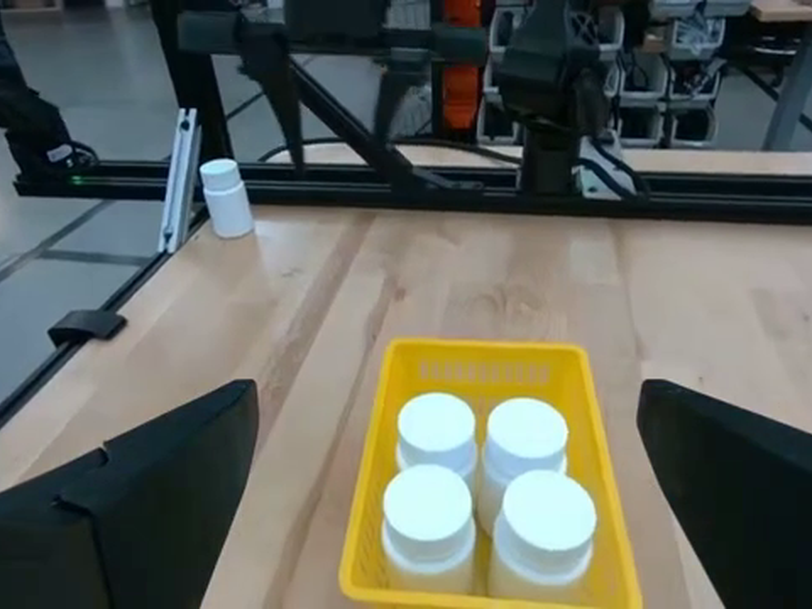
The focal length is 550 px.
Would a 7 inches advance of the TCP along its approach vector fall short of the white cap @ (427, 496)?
no
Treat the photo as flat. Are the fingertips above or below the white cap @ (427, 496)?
above
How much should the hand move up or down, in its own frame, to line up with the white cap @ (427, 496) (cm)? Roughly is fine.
down: 9 centimeters
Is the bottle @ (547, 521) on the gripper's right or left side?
right
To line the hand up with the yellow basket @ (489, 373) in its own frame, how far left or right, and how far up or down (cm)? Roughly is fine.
right: 5 centimeters, then down: 9 centimeters
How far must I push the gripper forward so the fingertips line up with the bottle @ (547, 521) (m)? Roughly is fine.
0.07 meters
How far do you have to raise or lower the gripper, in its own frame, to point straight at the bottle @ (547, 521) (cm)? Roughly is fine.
down: 9 centimeters
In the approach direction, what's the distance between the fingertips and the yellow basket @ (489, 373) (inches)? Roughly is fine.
7 inches
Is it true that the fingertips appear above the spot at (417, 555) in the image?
yes
